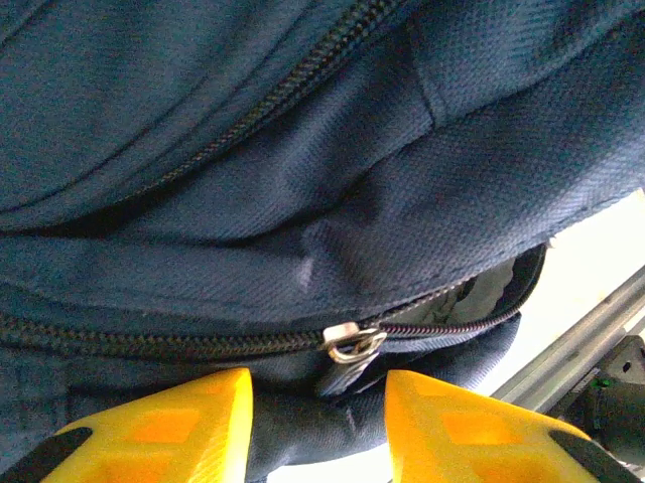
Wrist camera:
i need the depth for the spot at (319,316)
A: 37 cm B: 14 cm C: 8 cm D: 23 cm

C

Tell me the distance from the viewpoint to the spot at (283,251).
A: 8 cm B: 4 cm

A

Which is further off, the spot at (323,98) or the spot at (551,354)?
A: the spot at (551,354) B: the spot at (323,98)

A

Work out how far the spot at (245,157) is from the camera's viewpoint.
A: 15 cm B: 7 cm

B

I'd like the distance from the camera to the spot at (352,309).
A: 8 cm B: 4 cm C: 37 cm D: 17 cm

A

Measure how far the spot at (319,316) and the spot at (245,157) are from each other. No need to be exact.

4 cm

Please compute the straight-line distance between the spot at (352,309) and the spot at (291,360).
A: 2 cm B: 9 cm C: 4 cm D: 1 cm

A

